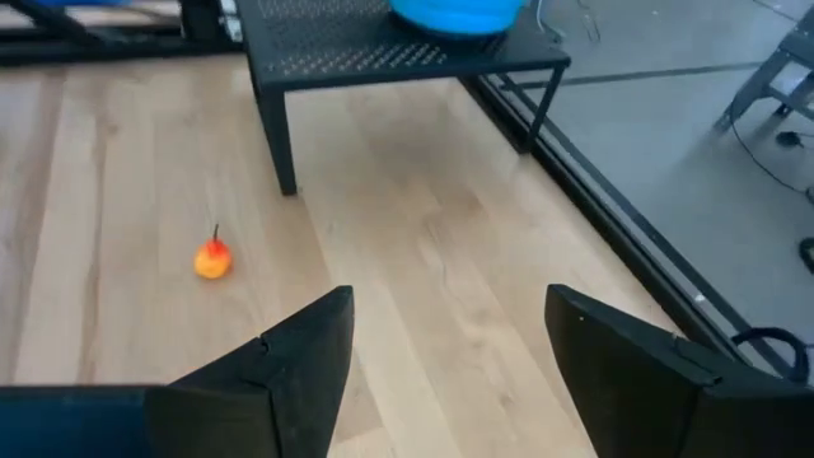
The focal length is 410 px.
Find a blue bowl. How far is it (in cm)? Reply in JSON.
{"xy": [448, 17], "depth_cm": 39.4}
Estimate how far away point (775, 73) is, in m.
2.166
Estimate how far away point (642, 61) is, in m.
2.867
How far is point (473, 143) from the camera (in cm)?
54.1
